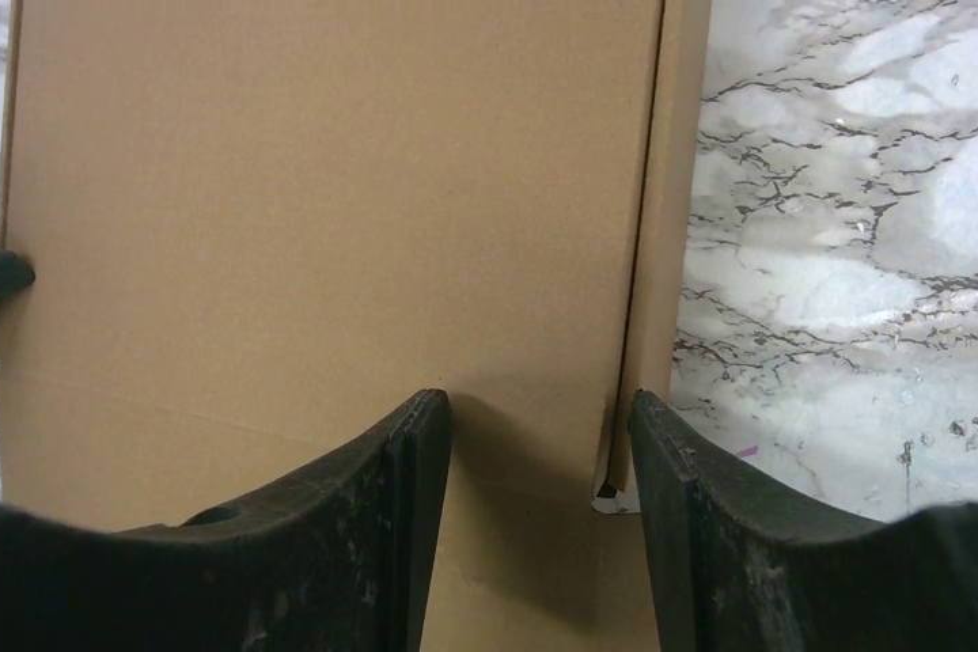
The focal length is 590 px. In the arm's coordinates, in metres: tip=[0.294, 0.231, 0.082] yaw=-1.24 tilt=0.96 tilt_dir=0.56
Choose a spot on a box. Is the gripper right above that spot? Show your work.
Box: pixel (342, 209)
Where the gripper would land: (540, 404)
Offset right in the image ≈ -0.061 m
Offset up in the image ≈ 0.056 m
Image right, in the arm's axes = (cos(yaw), sin(yaw)) = (cos(-1.24), sin(-1.24)) = (0.325, -0.946)
Image up, in the arm's axes = (-sin(yaw), cos(yaw)) = (0.946, 0.325)
Move = offset right * image right + offset up * image up = -0.061 * (0.325, -0.946) + 0.056 * (0.946, 0.325) = (0.033, 0.076) m
Target = tip + move = (0.294, 0.231) + (0.033, 0.076) = (0.327, 0.307) m
Length of the move = sqrt(0.033^2 + 0.076^2) = 0.083 m
Lined up (within 0.02 m)? 0.083 >= 0.02, so no
